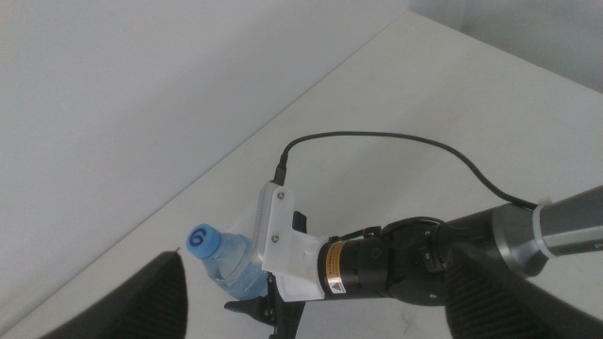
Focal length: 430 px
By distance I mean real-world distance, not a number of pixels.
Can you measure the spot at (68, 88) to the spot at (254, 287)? I'd say 28.5cm.
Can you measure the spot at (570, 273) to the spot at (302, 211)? I'd say 35.2cm.
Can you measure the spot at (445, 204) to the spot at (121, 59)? I'd say 45.1cm.
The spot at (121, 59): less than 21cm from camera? no
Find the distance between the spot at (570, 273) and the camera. Maybe 51.6cm.
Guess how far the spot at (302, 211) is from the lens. Looks like 64.4cm.
